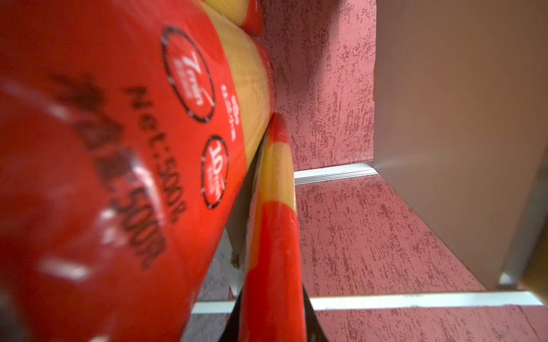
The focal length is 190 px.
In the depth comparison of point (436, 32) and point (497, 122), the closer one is point (497, 122).
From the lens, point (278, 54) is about 37.5 cm away.
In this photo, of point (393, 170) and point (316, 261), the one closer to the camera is point (393, 170).
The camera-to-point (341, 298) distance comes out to 13.0 cm.
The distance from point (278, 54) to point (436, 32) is 28.1 cm.
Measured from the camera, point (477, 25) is 11.3 cm away.
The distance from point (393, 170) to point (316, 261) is 37.4 cm.
